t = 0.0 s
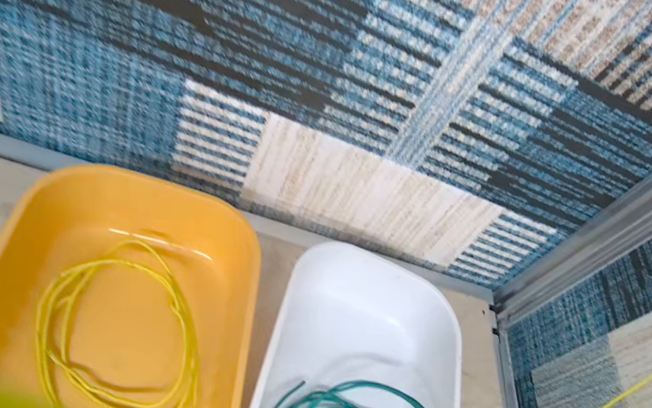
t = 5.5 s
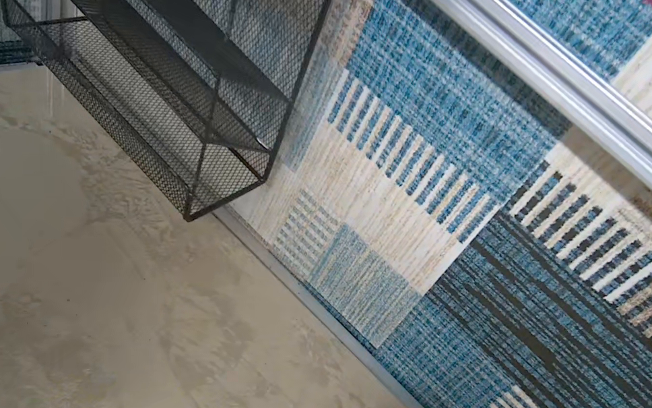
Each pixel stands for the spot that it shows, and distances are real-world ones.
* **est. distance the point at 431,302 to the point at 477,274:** 7.1 cm.
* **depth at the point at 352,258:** 57.4 cm.
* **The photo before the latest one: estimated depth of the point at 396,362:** 42.5 cm.
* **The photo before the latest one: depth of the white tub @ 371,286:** 42.5 cm.
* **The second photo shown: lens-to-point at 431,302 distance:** 52.7 cm.
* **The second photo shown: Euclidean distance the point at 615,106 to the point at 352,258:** 33.6 cm.
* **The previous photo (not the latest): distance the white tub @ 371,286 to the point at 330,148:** 12.7 cm.
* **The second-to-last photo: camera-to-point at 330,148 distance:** 42.9 cm.
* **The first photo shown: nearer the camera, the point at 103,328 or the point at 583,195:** The point at 103,328.
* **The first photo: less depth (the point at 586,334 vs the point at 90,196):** The point at 90,196.
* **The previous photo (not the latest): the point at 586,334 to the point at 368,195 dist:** 27.2 cm.
